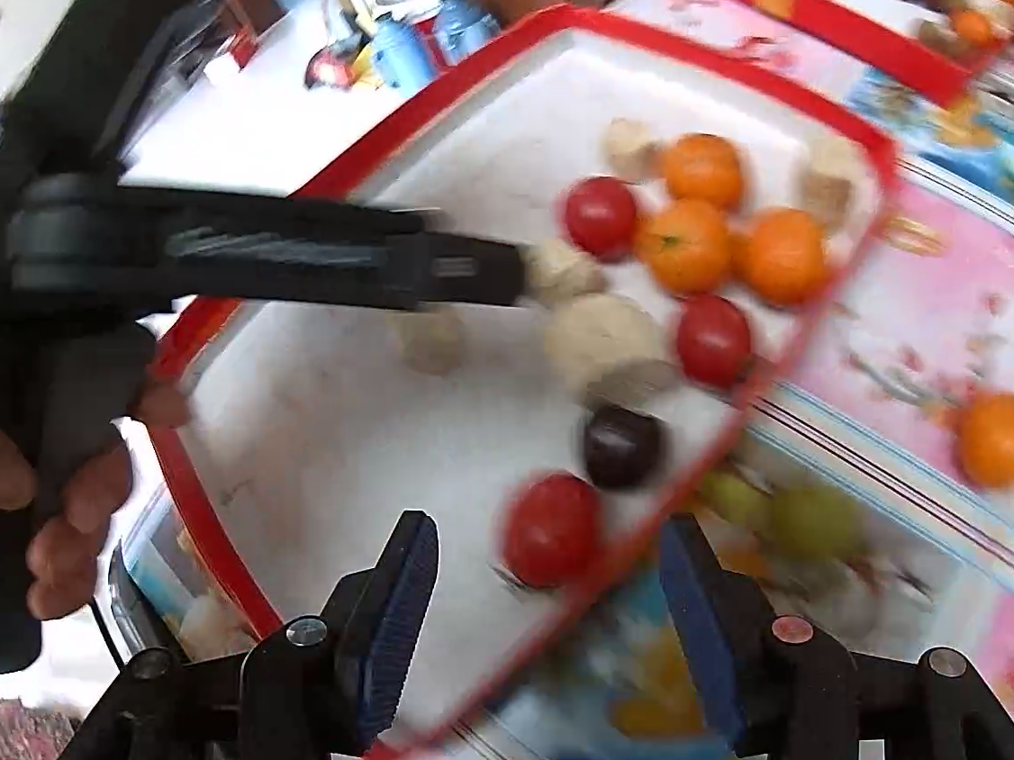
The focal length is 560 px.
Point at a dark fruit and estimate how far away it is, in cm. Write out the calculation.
Location: (622, 448)
Opposite edges: (580, 438), (661, 464)
Apparent size = √((661 - 580)² + (464 - 438)²) = 85 px
Real size ≈ 2.5 cm
Distance = focal length · real size / apparent size = 560 · 2.5 / 85 = 16.5 cm
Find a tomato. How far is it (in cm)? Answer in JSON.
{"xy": [552, 526], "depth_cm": 15.0}
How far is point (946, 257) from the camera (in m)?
0.183
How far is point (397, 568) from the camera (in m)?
0.095
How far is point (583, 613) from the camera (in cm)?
16.3
